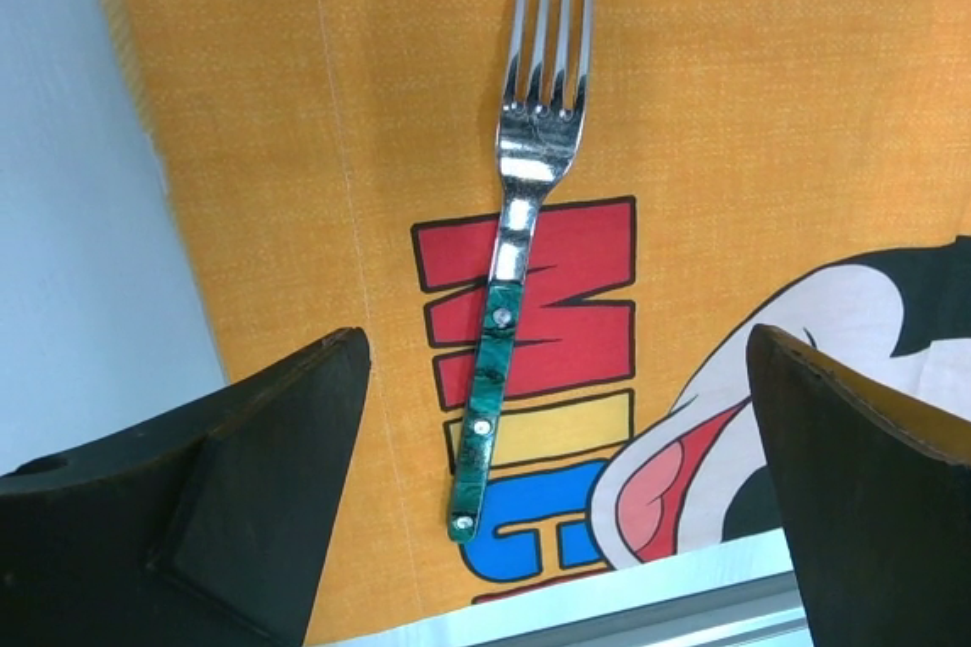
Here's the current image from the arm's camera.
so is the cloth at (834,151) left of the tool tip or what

No

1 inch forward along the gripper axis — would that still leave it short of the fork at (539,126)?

Yes

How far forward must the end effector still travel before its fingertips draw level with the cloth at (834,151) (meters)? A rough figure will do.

0.10 meters in the pointing direction.

